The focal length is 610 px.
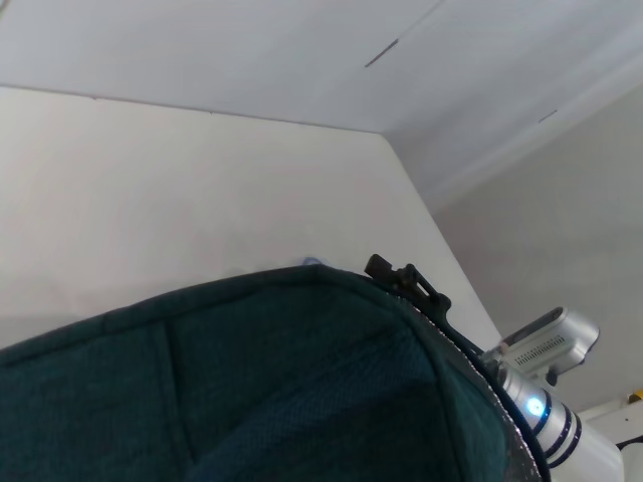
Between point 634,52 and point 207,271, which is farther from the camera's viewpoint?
point 634,52

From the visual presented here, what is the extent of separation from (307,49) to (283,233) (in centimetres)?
16.7

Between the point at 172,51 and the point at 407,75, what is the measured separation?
338 mm

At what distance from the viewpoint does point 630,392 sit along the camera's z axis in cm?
149.2

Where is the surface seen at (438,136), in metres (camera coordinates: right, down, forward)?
(0.201, -0.177, 1.002)

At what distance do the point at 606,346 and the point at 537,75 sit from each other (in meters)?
0.815

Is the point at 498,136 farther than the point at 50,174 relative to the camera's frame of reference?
Yes

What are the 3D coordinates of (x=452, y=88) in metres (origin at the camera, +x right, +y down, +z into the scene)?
(0.186, -0.210, 0.831)

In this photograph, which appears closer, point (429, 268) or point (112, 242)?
point (112, 242)

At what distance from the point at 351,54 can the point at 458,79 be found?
26.2 centimetres

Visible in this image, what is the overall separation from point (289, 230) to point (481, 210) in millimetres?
1057

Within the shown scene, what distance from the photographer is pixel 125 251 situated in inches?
16.50

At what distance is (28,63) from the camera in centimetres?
39.7

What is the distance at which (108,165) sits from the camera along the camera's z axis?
445 millimetres

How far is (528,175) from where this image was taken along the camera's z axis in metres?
1.478

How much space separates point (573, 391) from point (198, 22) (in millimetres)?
1408

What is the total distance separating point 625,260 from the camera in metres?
1.425

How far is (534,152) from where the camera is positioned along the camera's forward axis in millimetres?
1457

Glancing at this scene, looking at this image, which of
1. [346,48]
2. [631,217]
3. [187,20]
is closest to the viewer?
[187,20]

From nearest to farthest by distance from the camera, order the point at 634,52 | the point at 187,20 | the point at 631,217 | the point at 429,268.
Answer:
the point at 187,20 < the point at 429,268 < the point at 634,52 < the point at 631,217

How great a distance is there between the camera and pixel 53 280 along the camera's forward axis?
0.368m

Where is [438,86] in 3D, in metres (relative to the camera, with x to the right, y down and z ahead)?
(0.160, -0.205, 0.799)

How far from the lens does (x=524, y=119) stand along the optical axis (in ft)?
3.804
